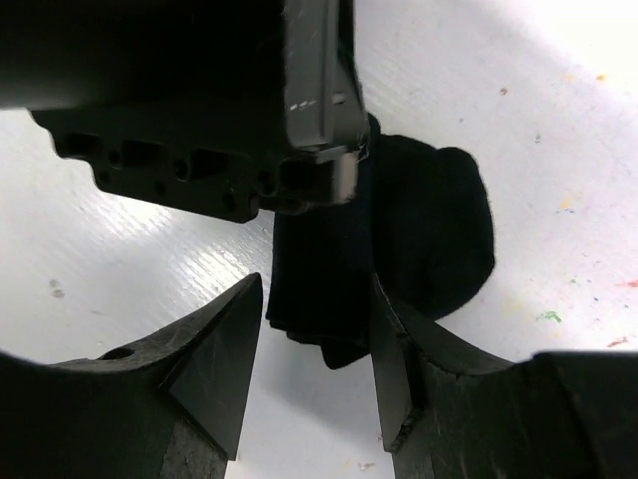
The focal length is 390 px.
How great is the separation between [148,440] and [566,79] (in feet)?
0.66

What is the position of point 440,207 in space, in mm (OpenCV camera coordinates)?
(48, -13, 167)

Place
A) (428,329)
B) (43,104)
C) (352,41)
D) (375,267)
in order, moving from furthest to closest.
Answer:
(375,267)
(352,41)
(428,329)
(43,104)

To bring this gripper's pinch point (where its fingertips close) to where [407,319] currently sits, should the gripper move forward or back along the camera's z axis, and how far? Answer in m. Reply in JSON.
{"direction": "back", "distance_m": 0.051}

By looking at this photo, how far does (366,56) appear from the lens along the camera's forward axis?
175 millimetres

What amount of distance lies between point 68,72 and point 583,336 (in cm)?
20.4

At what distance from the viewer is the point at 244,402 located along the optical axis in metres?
0.12

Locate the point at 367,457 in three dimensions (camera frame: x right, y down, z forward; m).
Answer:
(0.018, 0.100, 0.177)

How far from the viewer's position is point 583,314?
0.569ft

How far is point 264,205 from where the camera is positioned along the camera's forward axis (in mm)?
87

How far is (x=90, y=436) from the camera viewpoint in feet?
0.16

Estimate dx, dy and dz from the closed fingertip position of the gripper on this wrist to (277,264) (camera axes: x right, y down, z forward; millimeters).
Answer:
(-14, -8, 1)

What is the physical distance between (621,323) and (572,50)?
12.3cm

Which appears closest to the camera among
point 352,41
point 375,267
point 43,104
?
point 43,104

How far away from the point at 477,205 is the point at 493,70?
61 millimetres

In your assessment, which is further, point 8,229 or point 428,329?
point 8,229

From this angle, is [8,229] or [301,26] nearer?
[301,26]

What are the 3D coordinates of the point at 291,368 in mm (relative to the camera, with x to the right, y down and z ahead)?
(-16, 59, 177)

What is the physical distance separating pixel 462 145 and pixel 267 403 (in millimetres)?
146

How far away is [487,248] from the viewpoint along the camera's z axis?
17.0 cm

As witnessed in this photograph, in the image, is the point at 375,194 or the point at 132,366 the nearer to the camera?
the point at 132,366

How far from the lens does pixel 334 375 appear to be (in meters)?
0.18

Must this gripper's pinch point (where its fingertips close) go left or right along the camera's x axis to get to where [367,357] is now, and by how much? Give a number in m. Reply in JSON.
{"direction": "right", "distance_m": 0.023}

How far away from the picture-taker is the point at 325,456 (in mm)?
178

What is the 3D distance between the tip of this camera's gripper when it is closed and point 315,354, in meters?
0.04

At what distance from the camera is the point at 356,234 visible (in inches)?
6.09
